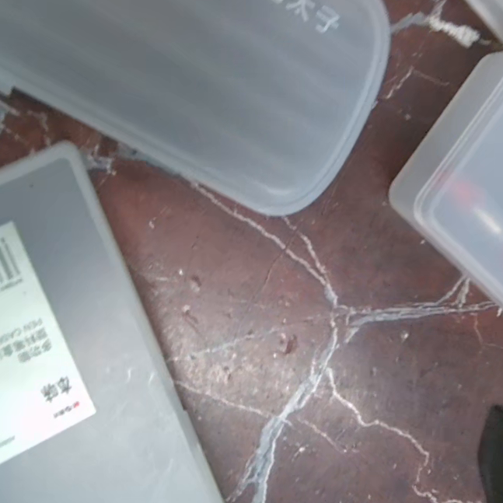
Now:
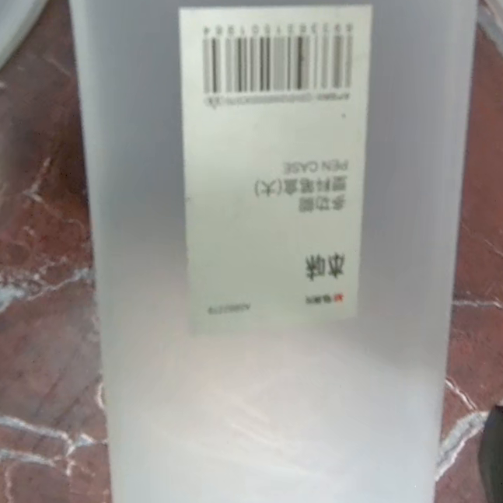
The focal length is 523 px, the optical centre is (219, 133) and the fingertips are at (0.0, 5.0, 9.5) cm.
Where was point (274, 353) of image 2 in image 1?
[49, 459]
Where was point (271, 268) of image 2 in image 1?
[18, 406]
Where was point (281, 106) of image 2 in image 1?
out of view
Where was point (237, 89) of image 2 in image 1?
out of view
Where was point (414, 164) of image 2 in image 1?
[91, 298]
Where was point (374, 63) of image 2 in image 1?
[30, 253]
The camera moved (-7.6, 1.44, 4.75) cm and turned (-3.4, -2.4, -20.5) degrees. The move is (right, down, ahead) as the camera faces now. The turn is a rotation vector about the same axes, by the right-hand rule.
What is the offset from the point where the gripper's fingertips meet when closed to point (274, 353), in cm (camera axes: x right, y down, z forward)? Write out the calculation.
Same point in image 1: (49, 459)
Lens distortion: small
Corrected for the turn = (49, 459) rotated by (3.4, 2.4, 20.5) degrees = (-16, 342)
Disparity in x = -16 - 274 = -290 px
Pixels from centre = -16 - 219 = -235 px
Depth = (focal length × move right - pixels from centre × move ahead) / disparity = (523 × (-7.6) - (-235) × 4.75) / (-290) = (-3974.8 - (-1116.25)) / (-290) = -2858.55 / (-290) = 9.9 cm
Right of the camera ≈ 1.0 cm
Down from the camera ≈ 3.9 cm
From the fingertips = (right, down, depth) - fingertips = (1.0, 3.9, 9.9) - (0.0, 5.0, 9.5) = (1.0, -1.1, 0.4) cm
Between the fingers? maybe
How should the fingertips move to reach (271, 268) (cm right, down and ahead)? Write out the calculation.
Same point in image 1: (18, 406)
Lens distortion: small
Corrected for the turn = (18, 406) rotated by (3.4, 2.4, 20.5) degrees = (-27, 285)
Disparity in x = -27 - 271 = -298 px
Pixels from centre = -27 - 219 = -246 px
Depth = (focal length × move right - pixels from centre × move ahead) / disparity = (523 × (-7.6) - (-246) × 4.75) / (-298) = (-3974.8 - (-1168.5)) / (-298) = -2806.3 / (-298) = 9.4 cm
Right of the camera = (x - centre x) × depth / focal length = (271 - 219) × 9.4 / 523 = 0.9 cm
Down from the camera = (y - centre y) × depth / focal length = (268 - 133) × 9.4 / 523 = 2.4 cm
From the fingertips = (right, down, depth) - fingertips = (0.9, 2.4, 9.4) - (0.0, 5.0, 9.5) = (0.9, -2.6, -0.1) cm
Between the fingers? no
